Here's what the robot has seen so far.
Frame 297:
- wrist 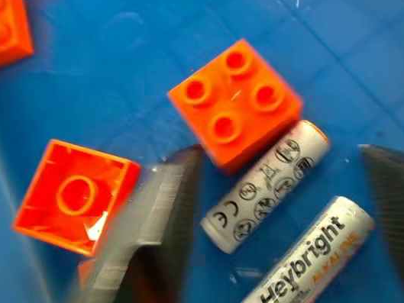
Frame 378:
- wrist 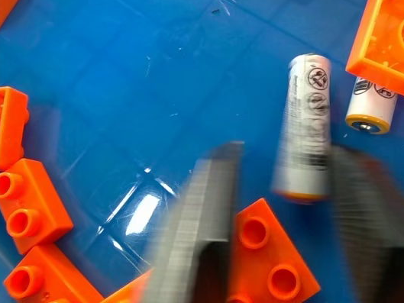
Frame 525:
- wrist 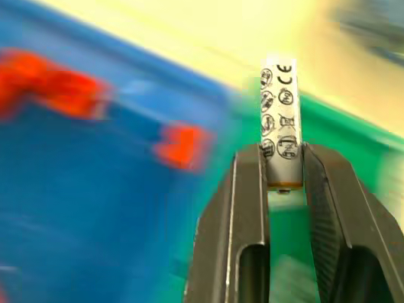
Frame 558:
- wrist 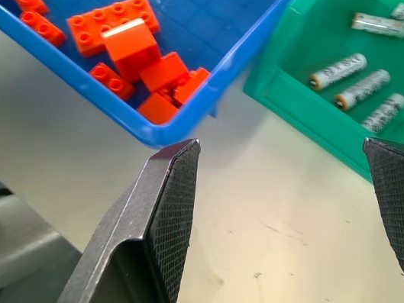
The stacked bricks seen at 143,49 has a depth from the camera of 20 centimetres.
